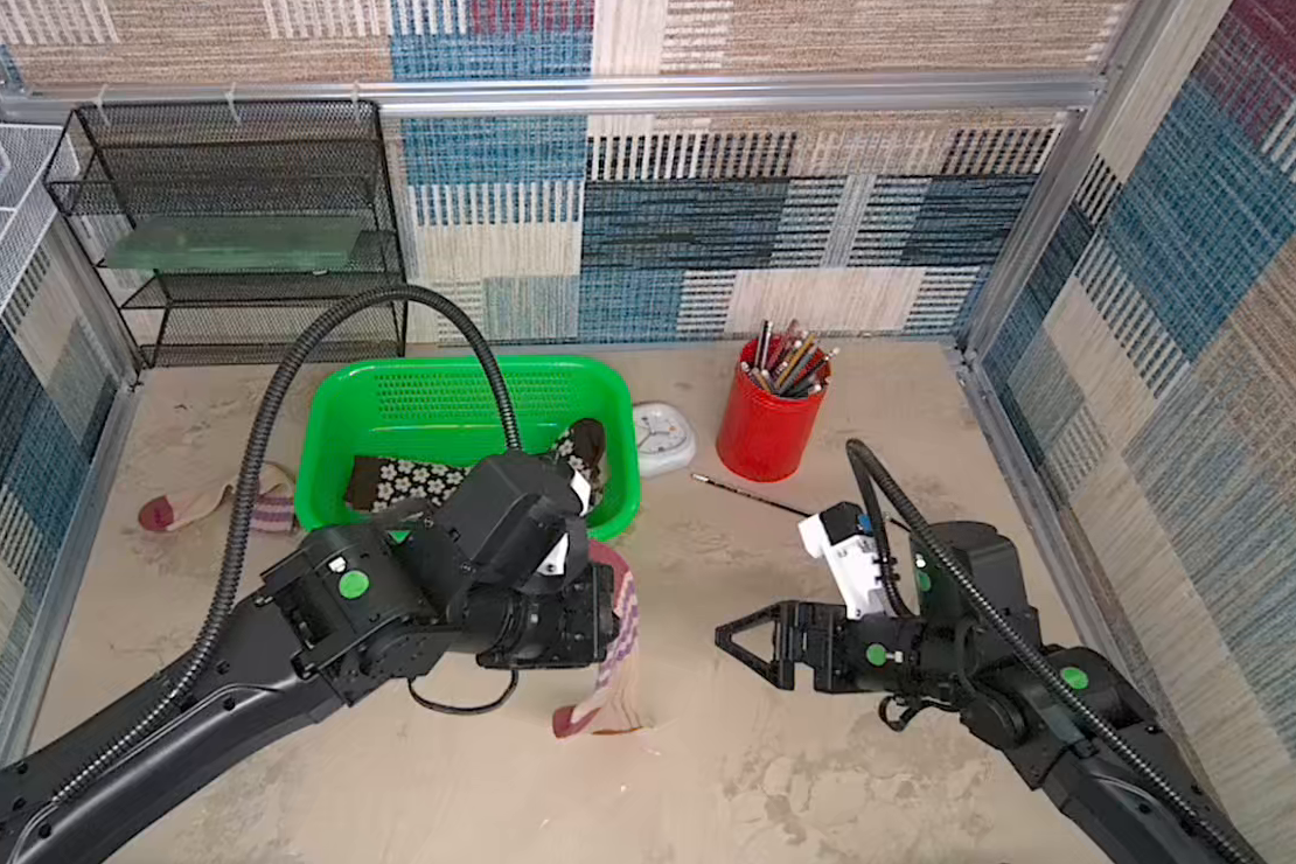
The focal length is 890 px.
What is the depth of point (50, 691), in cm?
93.6
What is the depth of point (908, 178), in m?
1.078
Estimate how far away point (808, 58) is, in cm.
95.2
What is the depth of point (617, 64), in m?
0.952
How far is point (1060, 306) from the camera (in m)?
1.085
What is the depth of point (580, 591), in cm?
57.4
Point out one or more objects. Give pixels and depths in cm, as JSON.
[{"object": "black wire mesh shelf", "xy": [224, 232], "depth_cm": 108.1}, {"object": "green glass plate", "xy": [139, 242], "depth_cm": 102.8}]
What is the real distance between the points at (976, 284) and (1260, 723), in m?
0.613
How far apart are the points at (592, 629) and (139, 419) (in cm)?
83.3
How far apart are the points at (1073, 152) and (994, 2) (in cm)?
21.4
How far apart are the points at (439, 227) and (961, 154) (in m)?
0.634
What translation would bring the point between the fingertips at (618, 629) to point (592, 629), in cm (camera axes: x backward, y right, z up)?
10.2, -2.8, 2.2
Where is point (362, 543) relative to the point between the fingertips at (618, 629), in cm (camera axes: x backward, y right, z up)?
19.7, -15.7, 8.9
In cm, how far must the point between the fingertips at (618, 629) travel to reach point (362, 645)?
27.8
